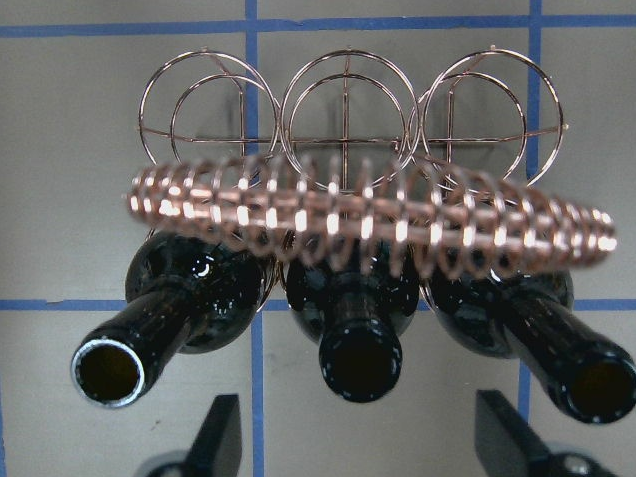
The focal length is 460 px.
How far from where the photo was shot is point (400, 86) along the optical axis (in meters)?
0.39

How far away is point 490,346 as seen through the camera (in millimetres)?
236

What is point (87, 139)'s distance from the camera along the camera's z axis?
403 mm

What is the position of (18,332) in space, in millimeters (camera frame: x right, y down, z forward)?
(-273, 86, 424)

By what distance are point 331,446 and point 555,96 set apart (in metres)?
0.36

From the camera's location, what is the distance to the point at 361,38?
15.16 inches

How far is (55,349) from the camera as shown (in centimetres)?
42.5

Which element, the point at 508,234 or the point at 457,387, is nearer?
the point at 508,234

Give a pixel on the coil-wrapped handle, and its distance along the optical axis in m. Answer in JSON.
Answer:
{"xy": [369, 212], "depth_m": 0.172}

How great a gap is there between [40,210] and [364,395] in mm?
374

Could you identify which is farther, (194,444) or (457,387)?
(457,387)

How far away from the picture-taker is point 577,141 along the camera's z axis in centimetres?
38.6

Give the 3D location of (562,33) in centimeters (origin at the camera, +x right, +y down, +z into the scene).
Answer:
(20.3, -17.0, 37.8)

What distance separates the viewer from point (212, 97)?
1.296 feet

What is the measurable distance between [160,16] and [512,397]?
0.45 m

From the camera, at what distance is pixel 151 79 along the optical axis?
0.37 metres

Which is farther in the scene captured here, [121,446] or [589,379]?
[121,446]

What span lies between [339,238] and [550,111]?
0.29 metres
